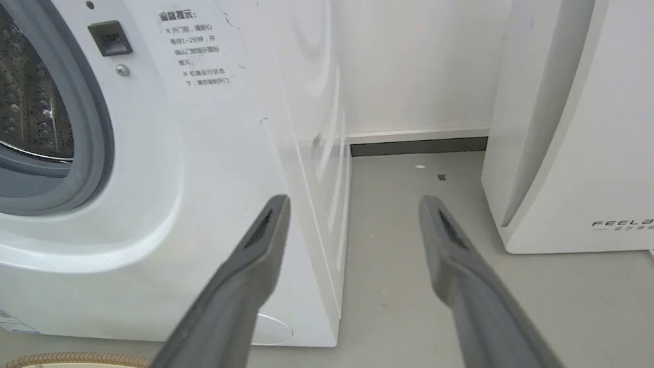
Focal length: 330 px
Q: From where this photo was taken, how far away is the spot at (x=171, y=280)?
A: approx. 398 millimetres
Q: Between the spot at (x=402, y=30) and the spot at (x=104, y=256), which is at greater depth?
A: the spot at (x=402, y=30)
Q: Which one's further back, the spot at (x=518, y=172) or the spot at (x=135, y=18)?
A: the spot at (x=518, y=172)
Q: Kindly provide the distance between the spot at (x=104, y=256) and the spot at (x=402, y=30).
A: approx. 635 millimetres
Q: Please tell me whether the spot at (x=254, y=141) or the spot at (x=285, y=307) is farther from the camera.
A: the spot at (x=285, y=307)
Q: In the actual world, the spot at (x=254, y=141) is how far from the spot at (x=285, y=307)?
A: approx. 254 millimetres
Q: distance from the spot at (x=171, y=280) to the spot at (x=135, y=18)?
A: approx. 301 millimetres
